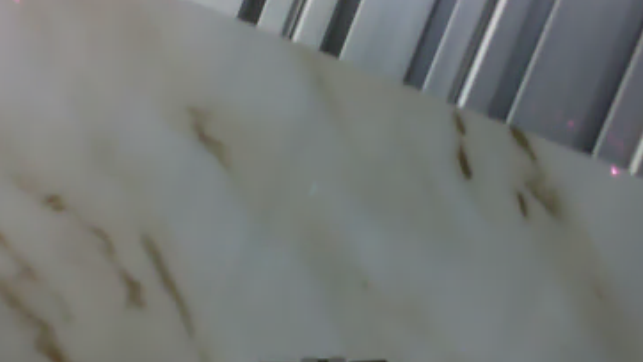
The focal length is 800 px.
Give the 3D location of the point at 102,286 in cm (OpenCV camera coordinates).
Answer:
(-10.0, 4.8, 37.2)

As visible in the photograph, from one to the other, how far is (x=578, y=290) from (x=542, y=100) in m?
0.09

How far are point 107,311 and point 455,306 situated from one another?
0.520 ft

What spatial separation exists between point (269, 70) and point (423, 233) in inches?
3.96

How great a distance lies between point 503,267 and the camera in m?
0.36

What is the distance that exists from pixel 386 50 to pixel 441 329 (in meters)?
0.13

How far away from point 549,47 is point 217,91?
5.85 inches

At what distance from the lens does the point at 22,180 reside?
1.219 ft

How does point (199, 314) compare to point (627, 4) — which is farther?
point (199, 314)

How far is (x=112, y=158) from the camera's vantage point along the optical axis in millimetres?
367

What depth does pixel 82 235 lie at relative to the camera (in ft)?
1.22

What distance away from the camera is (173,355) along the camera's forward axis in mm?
372

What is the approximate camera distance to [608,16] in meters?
0.34

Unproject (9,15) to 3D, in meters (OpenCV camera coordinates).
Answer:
(-0.141, -0.075, 0.366)

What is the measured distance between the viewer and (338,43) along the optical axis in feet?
1.17

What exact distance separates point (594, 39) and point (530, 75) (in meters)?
0.03

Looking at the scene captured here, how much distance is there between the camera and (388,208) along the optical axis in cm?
35.8

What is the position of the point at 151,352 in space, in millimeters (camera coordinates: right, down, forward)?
(-77, 78, 372)

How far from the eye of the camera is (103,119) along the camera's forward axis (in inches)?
14.42
